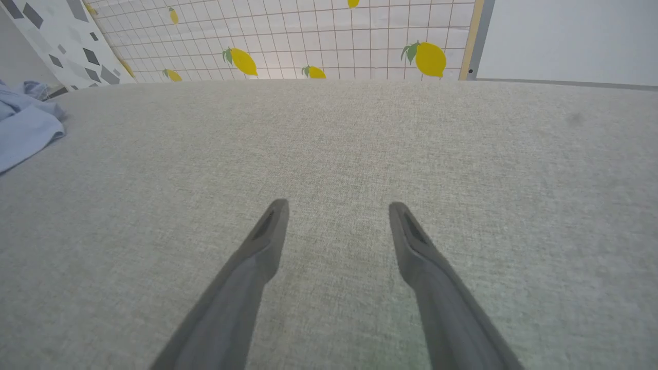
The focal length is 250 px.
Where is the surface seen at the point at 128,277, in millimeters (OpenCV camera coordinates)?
(-93, 43, 113)

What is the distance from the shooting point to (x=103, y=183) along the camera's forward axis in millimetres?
171

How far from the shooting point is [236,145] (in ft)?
0.60

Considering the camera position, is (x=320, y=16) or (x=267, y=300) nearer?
(x=267, y=300)

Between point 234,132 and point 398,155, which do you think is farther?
point 234,132

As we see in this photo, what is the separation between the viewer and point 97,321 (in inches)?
3.91

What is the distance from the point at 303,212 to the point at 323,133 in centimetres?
7.5

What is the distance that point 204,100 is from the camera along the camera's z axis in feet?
0.85

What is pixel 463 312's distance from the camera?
0.06m

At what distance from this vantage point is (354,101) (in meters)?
0.22

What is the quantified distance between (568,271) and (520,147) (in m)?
0.08

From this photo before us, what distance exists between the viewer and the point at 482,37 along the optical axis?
28.52 inches

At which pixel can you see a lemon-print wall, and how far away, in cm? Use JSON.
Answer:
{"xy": [334, 36], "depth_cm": 69.3}

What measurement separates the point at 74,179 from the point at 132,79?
1134mm

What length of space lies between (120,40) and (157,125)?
103.9 cm

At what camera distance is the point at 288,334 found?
0.09 meters

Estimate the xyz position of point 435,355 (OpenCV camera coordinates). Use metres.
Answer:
(0.026, 0.043, 0.063)

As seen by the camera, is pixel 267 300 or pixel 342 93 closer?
pixel 267 300
